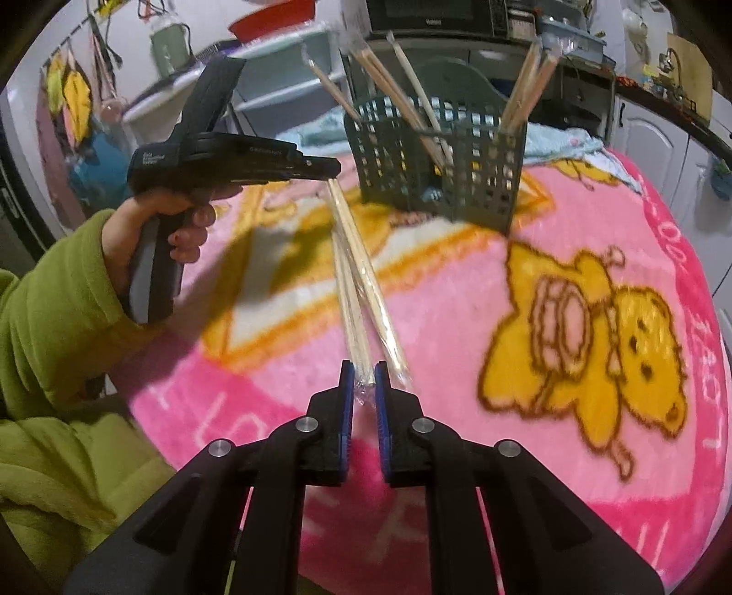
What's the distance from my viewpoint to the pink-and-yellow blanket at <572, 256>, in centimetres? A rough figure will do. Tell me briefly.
Around 21 cm.
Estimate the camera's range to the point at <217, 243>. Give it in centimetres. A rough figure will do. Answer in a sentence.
It's about 33 cm away.
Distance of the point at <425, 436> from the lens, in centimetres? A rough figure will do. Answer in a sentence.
The point at <425, 436> sits about 7 cm away.
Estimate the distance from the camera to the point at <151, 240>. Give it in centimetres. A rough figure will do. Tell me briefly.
Maybe 16 cm.
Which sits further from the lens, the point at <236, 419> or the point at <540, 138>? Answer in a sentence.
I think the point at <540, 138>.
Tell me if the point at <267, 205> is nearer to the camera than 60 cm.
Yep.
